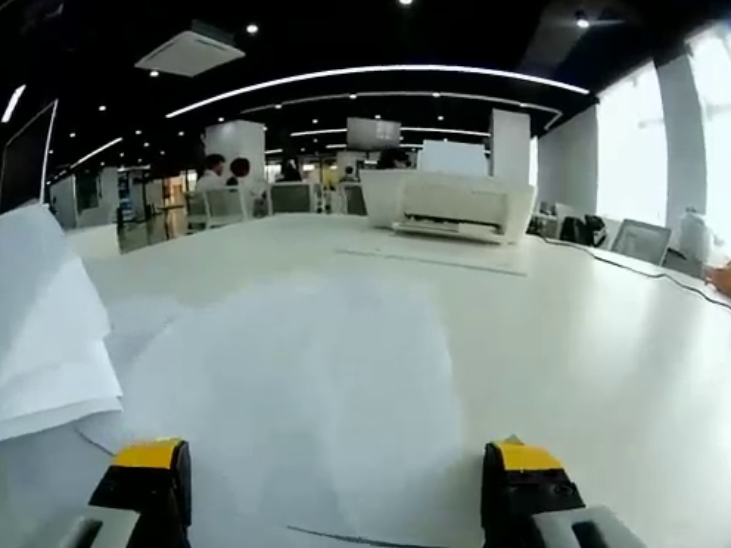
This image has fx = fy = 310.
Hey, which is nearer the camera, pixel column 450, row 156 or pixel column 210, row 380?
Pixel column 210, row 380.
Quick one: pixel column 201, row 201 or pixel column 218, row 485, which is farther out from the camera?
Pixel column 201, row 201.
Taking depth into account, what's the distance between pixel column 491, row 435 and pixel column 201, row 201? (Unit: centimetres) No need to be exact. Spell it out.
Three hundred twenty-six centimetres.
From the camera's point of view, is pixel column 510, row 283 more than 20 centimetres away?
Yes.
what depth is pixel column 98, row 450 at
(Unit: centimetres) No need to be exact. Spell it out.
Eight centimetres.
